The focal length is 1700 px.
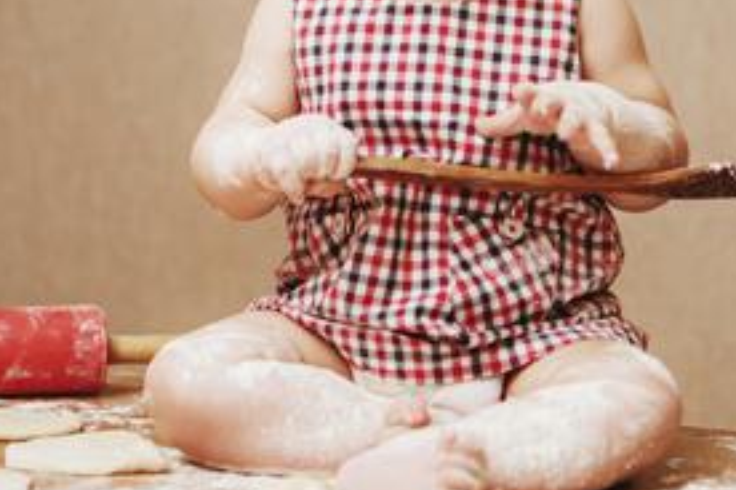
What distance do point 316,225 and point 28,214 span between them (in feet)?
3.26

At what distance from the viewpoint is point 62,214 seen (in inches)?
81.7

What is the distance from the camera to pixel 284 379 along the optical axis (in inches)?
40.1

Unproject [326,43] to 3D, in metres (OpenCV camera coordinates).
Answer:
(-0.03, -0.14, 1.17)

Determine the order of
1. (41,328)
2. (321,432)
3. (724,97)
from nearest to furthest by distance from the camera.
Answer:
(321,432) → (41,328) → (724,97)

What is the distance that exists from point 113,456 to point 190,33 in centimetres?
98

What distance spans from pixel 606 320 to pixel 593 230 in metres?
0.07

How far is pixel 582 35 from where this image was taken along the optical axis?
3.80ft

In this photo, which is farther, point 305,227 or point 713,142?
point 713,142

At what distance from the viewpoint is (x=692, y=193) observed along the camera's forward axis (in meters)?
1.06

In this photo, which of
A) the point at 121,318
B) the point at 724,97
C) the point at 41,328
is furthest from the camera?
the point at 121,318

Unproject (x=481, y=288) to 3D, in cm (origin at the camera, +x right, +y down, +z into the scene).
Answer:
(7, 3, 111)

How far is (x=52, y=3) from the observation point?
6.73 ft

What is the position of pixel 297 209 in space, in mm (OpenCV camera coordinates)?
(-49, -25, 1185)

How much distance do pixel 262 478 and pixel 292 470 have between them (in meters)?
0.02

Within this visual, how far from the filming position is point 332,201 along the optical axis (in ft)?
3.84

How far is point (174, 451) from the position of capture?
1.11m

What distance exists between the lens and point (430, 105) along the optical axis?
1134 millimetres

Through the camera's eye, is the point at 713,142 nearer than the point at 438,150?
No

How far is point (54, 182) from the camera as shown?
208cm

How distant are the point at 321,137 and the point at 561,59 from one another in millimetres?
213

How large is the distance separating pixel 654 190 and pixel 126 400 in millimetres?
463
